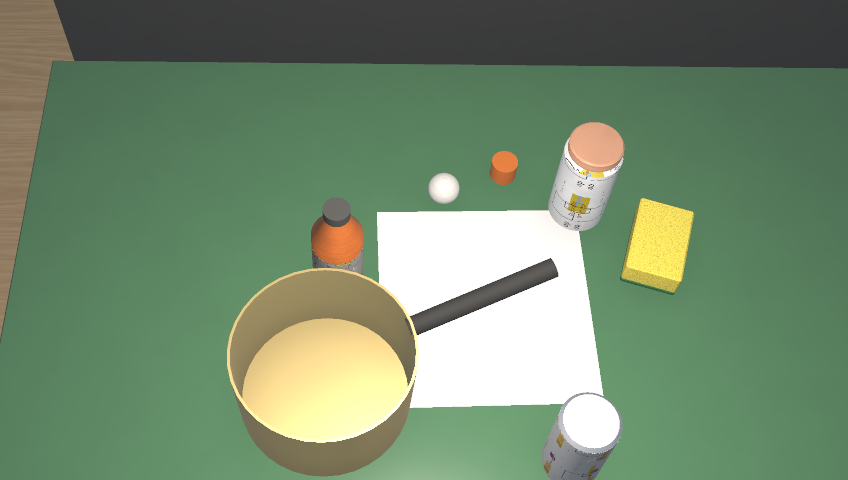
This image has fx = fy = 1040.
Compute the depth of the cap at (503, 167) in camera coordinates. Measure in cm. 133.2
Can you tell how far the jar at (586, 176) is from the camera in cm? 121.5
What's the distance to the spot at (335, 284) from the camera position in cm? 116.6
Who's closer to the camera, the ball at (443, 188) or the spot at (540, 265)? spot at (540, 265)
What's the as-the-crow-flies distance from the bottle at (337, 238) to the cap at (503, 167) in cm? 29.3
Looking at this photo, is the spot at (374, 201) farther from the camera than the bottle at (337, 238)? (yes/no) yes
